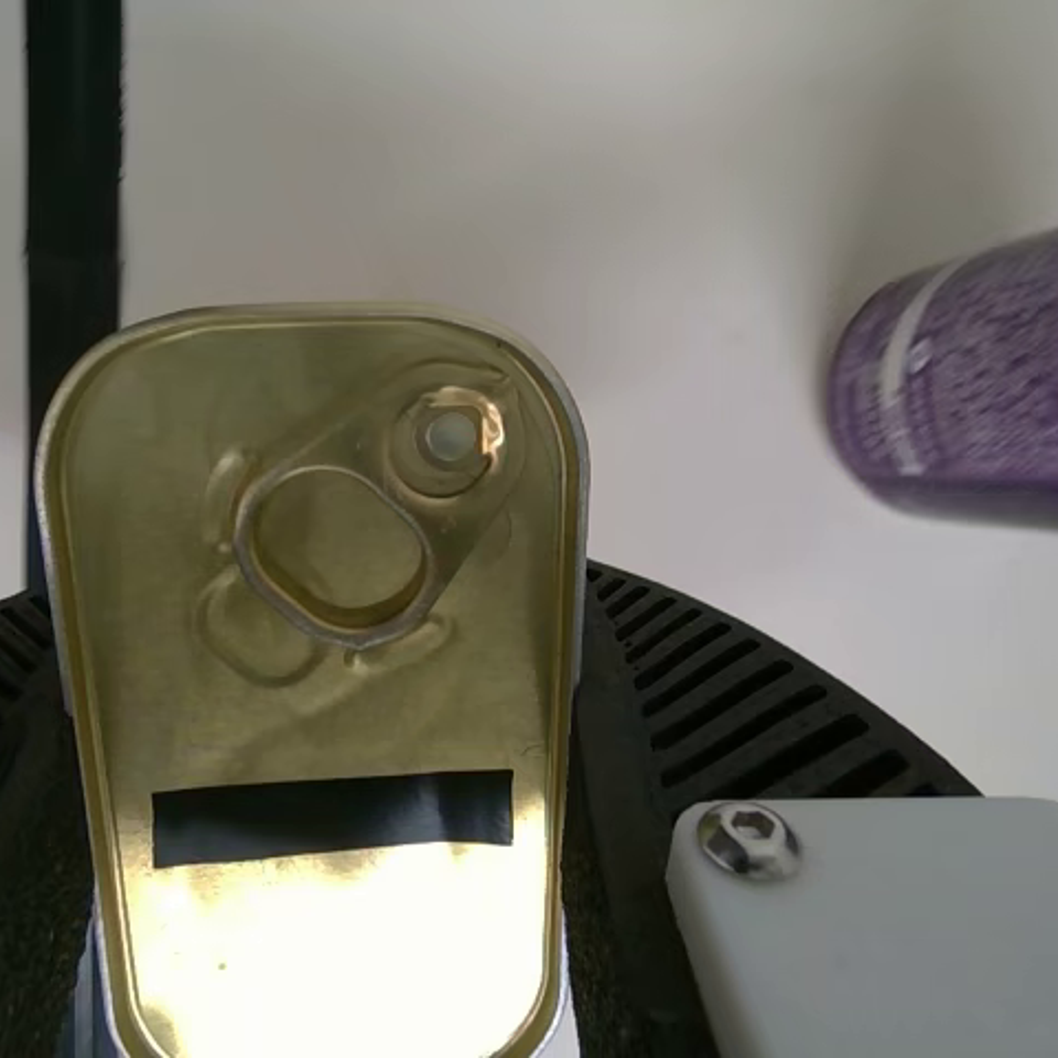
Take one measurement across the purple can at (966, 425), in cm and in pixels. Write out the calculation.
Actual span ≈ 5.0 cm
Edge pixels: (966, 258), (966, 516)
Apparent span = 516 - 258 = 258 px
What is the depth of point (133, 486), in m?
0.083
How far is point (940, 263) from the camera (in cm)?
18.1
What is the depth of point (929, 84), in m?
0.192
